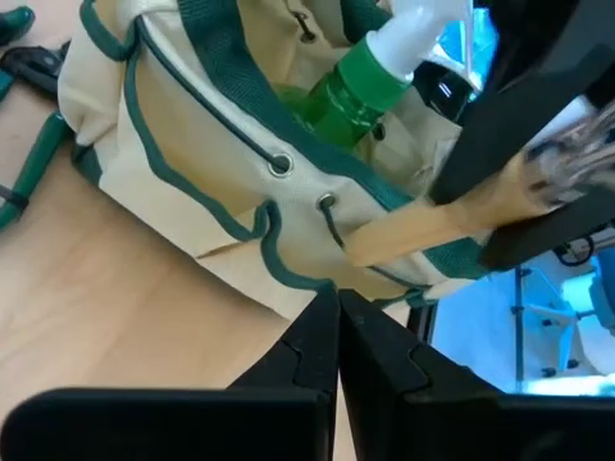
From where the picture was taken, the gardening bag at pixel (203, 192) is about 183 mm away.
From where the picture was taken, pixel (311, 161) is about 163 mm away.
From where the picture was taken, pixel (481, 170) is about 97 mm away.
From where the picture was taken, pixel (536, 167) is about 91 mm away.
